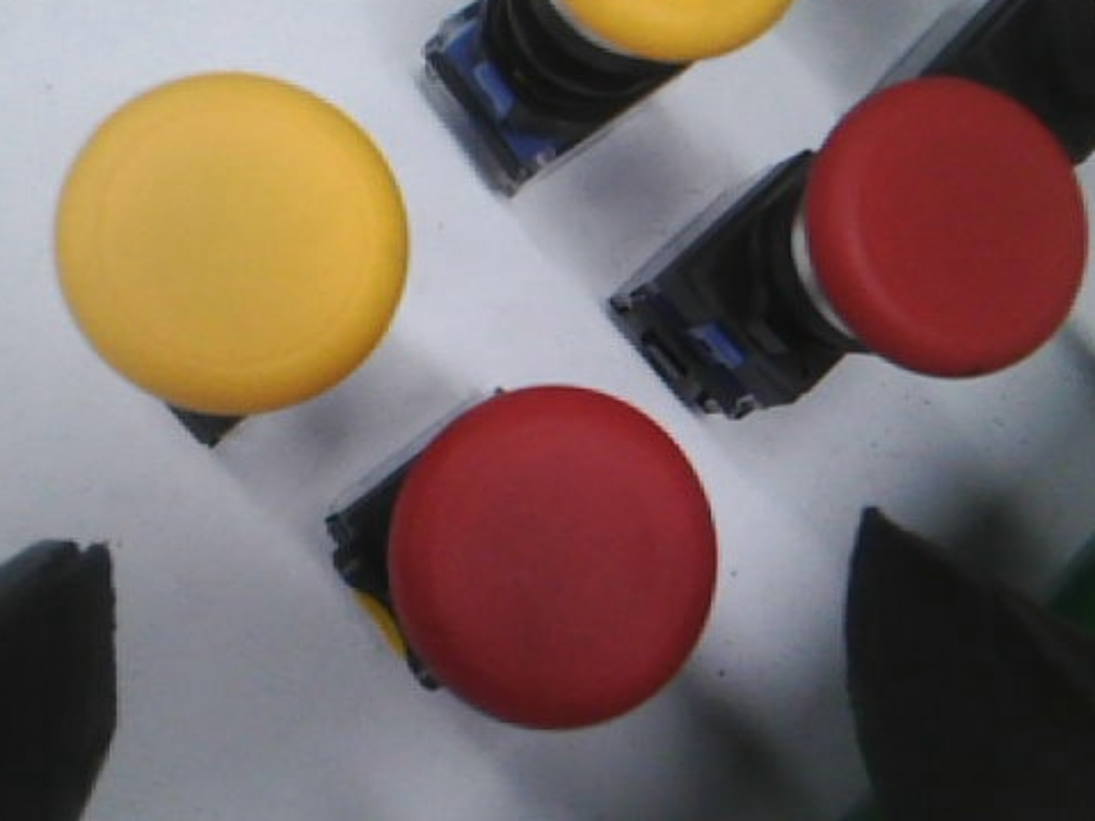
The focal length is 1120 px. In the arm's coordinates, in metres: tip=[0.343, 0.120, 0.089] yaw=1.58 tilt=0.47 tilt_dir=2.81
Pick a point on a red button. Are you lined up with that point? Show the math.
Red button: pixel (552, 524)
Going straight down, the gripper lands at: (465, 664)
Offset right in the image ≈ 0.009 m
Offset up in the image ≈ 0.016 m
Image right, in the arm's axes = (cos(yaw), sin(yaw)) = (cos(1.58), sin(1.58)) = (-0.009, 1.000)
Image up, in the arm's axes = (-sin(yaw), cos(yaw)) = (-1.000, -0.009)
Move = offset right × image right + offset up × image up = 0.009 × (-0.009, 1.000) + 0.016 × (-1.000, -0.009) = (-0.016, 0.009) m
Target = tip + move = (0.343, 0.120) + (-0.016, 0.009) = (0.327, 0.129) m
Length of the move = √((-0.016)² + 0.009²) = 0.018 m
Lined up (within 0.02 m)? 0.018 < 0.02, so yes
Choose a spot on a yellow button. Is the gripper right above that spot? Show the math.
Yellow button: pixel (232, 227)
Going straight down, the gripper lands at: (465, 664)
Offset right in the image ≈ -0.028 m
Offset up in the image ≈ 0.047 m
Image right, in the arm's axes = (cos(yaw), sin(yaw)) = (cos(1.58), sin(1.58)) = (-0.009, 1.000)
Image up, in the arm's axes = (-sin(yaw), cos(yaw)) = (-1.000, -0.009)
Move = offset right × image right + offset up × image up = -0.028 × (-0.009, 1.000) + 0.047 × (-1.000, -0.009) = (-0.047, -0.028) m
Target = tip + move = (0.343, 0.120) + (-0.047, -0.028) = (0.296, 0.092) m
Length of the move = √((-0.047)² + (-0.028)²) = 0.055 m
Lined up (within 0.02 m)? 0.055 ≥ 0.02, so no
